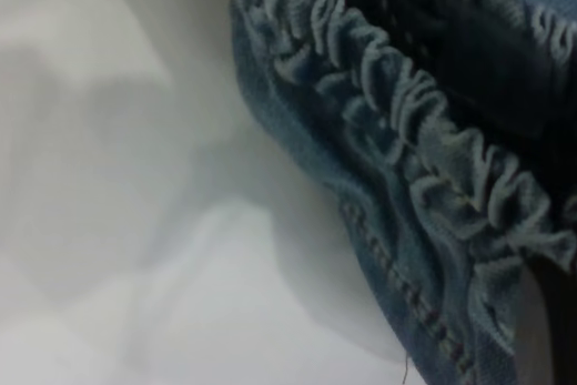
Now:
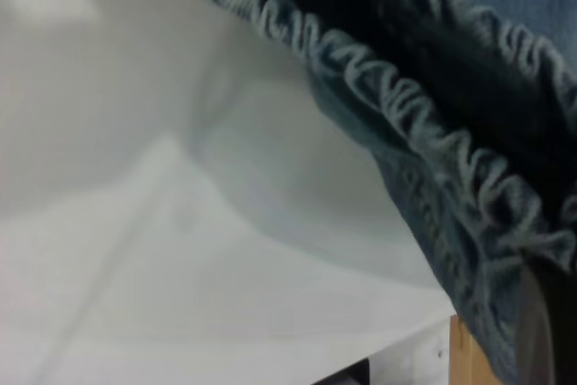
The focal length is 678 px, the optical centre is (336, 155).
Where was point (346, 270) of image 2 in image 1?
out of view
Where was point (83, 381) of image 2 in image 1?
out of view
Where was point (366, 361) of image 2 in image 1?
out of view
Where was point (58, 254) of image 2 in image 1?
out of view
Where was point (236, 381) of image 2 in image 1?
out of view
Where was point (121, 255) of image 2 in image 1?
out of view
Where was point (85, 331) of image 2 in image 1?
out of view
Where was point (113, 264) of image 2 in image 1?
out of view
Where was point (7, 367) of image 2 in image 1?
out of view
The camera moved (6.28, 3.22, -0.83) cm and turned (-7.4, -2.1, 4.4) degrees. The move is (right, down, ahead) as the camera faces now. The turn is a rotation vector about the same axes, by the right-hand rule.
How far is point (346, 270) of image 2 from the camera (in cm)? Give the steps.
In image 1: out of view, so can't triangulate
Depth by eye ≈ 33.2 cm
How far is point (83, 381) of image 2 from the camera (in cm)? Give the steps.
In image 1: out of view, so can't triangulate
Depth by eye ≈ 27.0 cm
